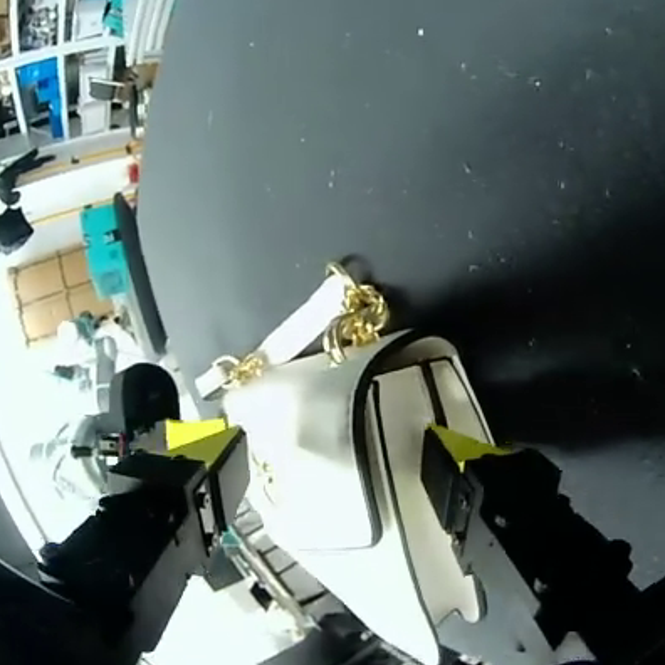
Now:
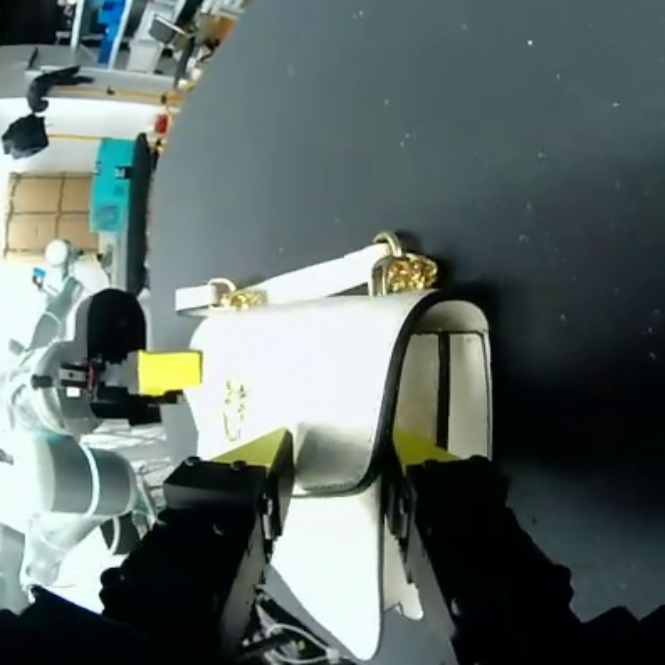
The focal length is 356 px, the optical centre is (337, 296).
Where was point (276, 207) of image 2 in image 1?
[247, 254]
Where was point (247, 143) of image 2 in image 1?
[204, 195]
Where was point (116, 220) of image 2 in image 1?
[121, 282]
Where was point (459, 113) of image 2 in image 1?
[373, 128]
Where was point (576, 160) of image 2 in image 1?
[502, 151]
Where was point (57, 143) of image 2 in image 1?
[42, 227]
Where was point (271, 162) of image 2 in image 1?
[229, 210]
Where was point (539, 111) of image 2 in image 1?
[450, 104]
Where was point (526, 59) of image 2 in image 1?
[421, 47]
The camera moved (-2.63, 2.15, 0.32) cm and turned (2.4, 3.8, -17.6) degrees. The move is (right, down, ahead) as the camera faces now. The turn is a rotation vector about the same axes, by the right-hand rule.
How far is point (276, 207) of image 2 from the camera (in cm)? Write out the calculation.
Match in image 1: (247, 254)
Lens distortion: small
With the camera's turn undone = (247, 254) rotated by (-2.4, -3.8, 17.6) degrees = (237, 239)
Shift in x = 237 − 276 = -39 px
Pixels from centre = 237 − 337 = -100 px
Depth = (focal length × move right − pixels from centre × move ahead) ÷ shift = (356 × (-2.63) − (-100) × 0.32) ÷ (-39) = (-936.28 − (-32)) ÷ (-39) = -904.28 ÷ (-39) = 23.2 cm
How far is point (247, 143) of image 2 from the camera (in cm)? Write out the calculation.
Match in image 1: (204, 195)
Lens distortion: too large to triangulate
Depth ≈ 28.1 cm
